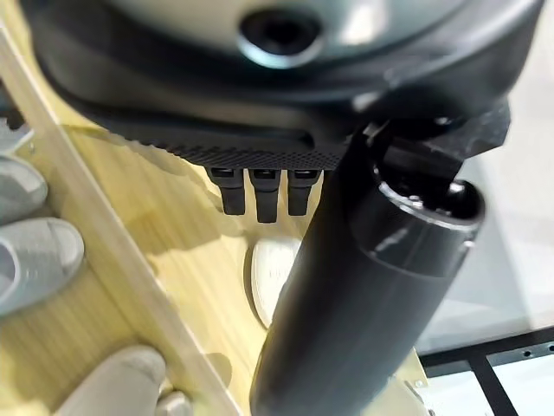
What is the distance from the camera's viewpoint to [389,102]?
5.1 cm

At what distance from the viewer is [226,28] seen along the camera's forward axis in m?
0.044

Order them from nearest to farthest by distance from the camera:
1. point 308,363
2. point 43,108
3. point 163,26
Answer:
point 163,26
point 308,363
point 43,108

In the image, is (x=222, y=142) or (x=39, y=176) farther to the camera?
(x=39, y=176)

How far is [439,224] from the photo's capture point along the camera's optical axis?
0.050 metres

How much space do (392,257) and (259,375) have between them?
0.064 m

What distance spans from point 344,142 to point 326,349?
0.164 feet

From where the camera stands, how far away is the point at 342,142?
61 mm

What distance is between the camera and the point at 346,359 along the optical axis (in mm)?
64

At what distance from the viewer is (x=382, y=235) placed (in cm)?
5.2

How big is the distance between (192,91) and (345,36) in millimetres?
29

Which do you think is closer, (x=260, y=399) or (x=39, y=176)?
(x=260, y=399)

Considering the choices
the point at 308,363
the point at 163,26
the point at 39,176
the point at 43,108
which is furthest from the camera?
the point at 39,176

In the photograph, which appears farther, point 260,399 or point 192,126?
point 260,399

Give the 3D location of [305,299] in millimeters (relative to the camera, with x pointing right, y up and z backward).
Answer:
(4, -19, -65)

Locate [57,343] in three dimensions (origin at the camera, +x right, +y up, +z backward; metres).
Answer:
(-0.300, -0.158, -0.336)

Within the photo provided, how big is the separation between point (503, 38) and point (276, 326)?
0.080 m

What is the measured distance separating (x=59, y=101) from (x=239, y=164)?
110 mm

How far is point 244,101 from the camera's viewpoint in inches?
1.98

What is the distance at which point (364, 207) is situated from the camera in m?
0.052

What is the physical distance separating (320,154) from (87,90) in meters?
0.053

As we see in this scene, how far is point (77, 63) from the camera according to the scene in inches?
1.89

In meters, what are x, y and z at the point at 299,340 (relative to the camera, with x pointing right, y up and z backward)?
(0.003, -0.031, -0.068)
